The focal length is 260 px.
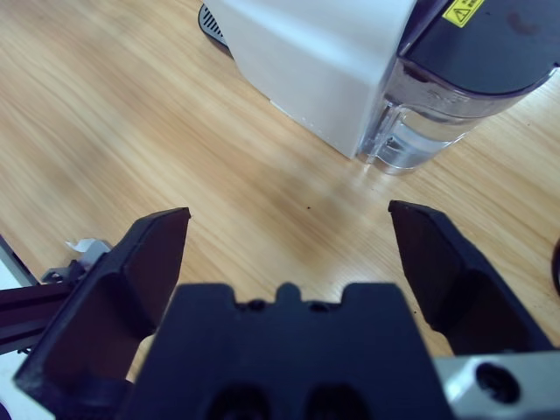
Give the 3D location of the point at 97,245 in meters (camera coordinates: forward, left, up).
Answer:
(0.324, 0.238, -0.029)

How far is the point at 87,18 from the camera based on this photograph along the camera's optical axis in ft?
1.220

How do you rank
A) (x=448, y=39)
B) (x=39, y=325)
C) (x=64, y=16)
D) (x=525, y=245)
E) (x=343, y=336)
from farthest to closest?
1. (x=64, y=16)
2. (x=525, y=245)
3. (x=39, y=325)
4. (x=448, y=39)
5. (x=343, y=336)

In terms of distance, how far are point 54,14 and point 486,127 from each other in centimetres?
63.4

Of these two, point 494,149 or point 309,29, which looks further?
point 494,149

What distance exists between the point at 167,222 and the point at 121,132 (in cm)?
32.6

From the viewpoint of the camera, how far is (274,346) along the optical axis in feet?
0.151

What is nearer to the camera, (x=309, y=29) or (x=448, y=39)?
(x=448, y=39)

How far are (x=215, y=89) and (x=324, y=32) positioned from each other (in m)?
0.217

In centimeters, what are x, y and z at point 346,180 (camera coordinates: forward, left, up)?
(30.1, -6.8, 4.9)

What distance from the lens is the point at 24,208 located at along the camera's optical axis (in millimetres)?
355

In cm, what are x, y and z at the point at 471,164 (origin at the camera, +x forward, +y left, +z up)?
(28.5, -20.2, 6.5)

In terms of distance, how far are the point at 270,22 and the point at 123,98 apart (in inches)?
10.62

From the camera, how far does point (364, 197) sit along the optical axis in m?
0.297

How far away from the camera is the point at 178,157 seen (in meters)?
0.331

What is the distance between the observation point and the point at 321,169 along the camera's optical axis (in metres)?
0.306

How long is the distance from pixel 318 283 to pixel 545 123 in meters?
0.308

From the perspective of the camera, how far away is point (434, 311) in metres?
0.085

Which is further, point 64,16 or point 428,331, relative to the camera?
point 64,16

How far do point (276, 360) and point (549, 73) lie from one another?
0.613 ft

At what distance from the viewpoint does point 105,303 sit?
0.070 meters

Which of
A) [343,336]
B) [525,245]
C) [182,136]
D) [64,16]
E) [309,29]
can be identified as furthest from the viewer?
[64,16]

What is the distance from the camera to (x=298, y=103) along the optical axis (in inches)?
10.51
